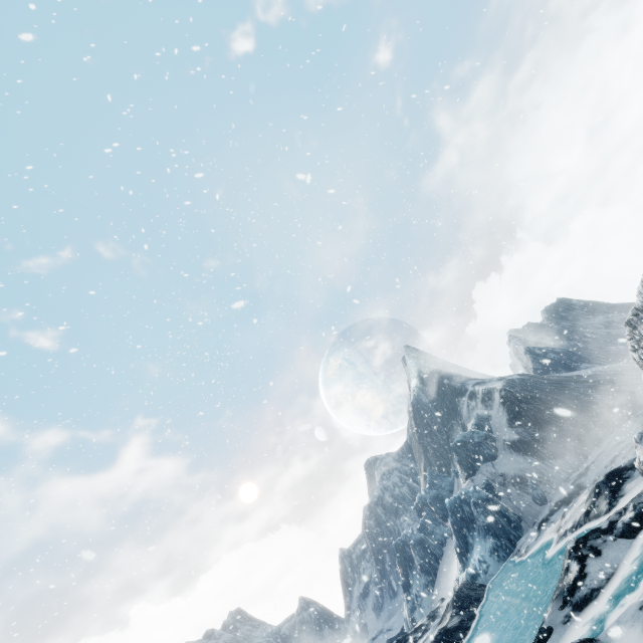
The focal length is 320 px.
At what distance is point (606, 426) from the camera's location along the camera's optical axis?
99.1 feet

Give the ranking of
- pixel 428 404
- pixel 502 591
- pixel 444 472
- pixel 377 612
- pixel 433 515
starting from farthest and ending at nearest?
pixel 377 612
pixel 428 404
pixel 444 472
pixel 433 515
pixel 502 591

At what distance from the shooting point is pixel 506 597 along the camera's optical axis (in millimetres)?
19500

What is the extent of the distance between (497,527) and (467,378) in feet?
101

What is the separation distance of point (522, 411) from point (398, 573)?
59.5 m

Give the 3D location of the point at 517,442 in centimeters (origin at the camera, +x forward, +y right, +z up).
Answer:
(3500, 2138, -1318)

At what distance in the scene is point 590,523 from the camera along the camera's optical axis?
52.6ft

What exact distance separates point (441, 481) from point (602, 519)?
127 feet

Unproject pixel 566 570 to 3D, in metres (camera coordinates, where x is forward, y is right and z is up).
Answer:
(11.54, 8.78, -8.92)

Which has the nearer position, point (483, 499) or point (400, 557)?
point (483, 499)

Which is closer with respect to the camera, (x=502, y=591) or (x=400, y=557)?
(x=502, y=591)

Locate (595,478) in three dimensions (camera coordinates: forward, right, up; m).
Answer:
(21.75, 18.52, -10.64)

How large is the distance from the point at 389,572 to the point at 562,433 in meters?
63.8

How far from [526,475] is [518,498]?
93.0 inches

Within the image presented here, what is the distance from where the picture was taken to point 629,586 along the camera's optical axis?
30.9 ft

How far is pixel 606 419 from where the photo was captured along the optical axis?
30578 millimetres

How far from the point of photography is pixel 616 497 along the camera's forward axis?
50.1 ft

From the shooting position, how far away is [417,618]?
34312 millimetres

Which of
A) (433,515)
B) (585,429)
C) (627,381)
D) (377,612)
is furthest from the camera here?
(377,612)

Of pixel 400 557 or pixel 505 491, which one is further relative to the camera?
pixel 400 557

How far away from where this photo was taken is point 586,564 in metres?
11.0

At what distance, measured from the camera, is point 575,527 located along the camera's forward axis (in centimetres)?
1712

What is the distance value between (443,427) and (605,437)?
91.2 feet
